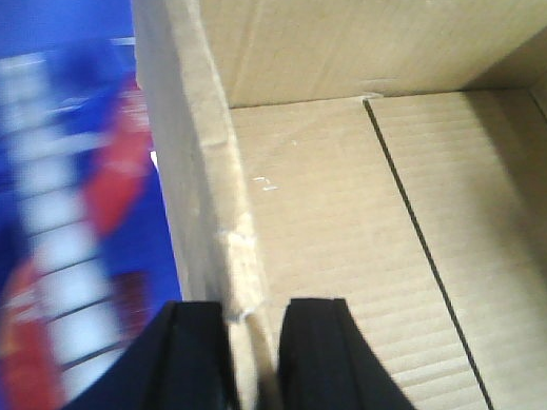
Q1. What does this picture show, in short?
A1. It's a close-up from above of an open cardboard box, with dark gripper fingers at its edge and a blurry blue, red and white pattern beside it.

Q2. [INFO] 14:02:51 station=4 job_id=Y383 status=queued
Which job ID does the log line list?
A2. Y383

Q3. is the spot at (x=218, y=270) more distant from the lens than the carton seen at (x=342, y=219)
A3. no

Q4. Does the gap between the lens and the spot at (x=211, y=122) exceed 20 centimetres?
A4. no

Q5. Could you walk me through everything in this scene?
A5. An open, light brown cardboard box fills most of the view, with its near wall edge running down the picture and a dark seam crossing its bottom. No objects can be seen in the visible part of the box. Two dark gripper fingers poke in at the bottom, and to the left is a blurry blue surface with red and whitish shapes.

